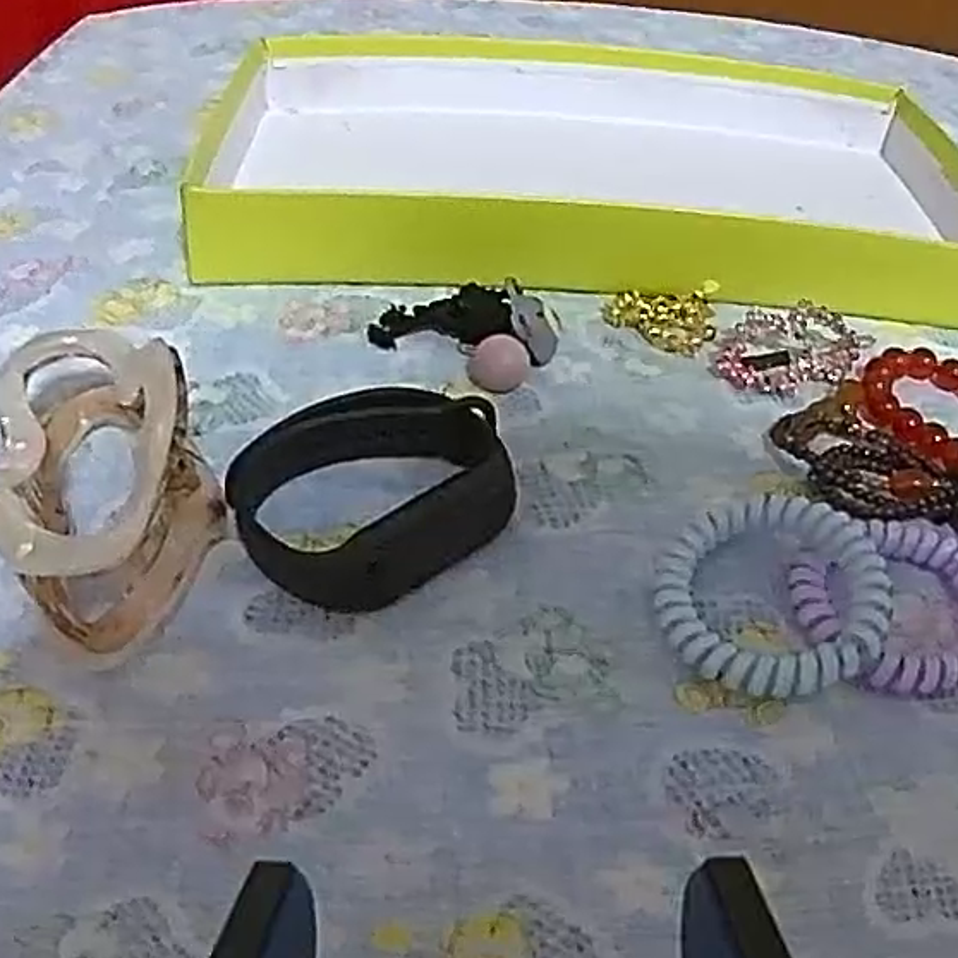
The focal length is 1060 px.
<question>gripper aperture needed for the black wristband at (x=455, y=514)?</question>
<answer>6.4 cm</answer>
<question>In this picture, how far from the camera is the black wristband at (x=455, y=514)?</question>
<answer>22.5 cm</answer>
